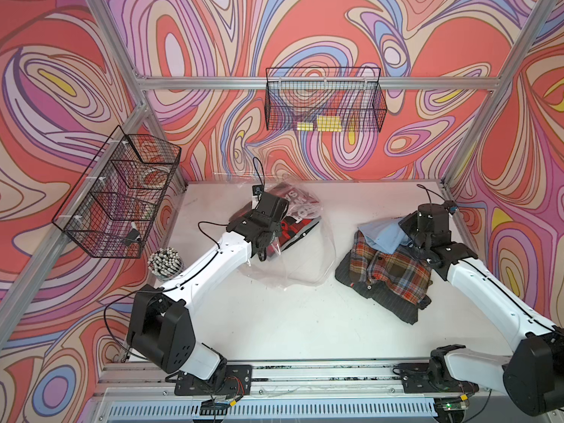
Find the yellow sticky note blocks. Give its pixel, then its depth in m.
(327, 123), 0.840 m
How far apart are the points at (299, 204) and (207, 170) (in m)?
0.459
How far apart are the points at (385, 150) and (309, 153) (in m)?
0.319
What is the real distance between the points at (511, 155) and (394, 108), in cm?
40.6
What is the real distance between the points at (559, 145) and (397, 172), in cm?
58.2
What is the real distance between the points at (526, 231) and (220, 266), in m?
0.875
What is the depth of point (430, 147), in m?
1.147
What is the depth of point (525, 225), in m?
0.826
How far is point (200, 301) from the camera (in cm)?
47.0
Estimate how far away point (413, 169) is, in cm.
124.0
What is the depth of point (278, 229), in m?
0.770
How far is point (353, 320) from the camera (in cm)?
85.5
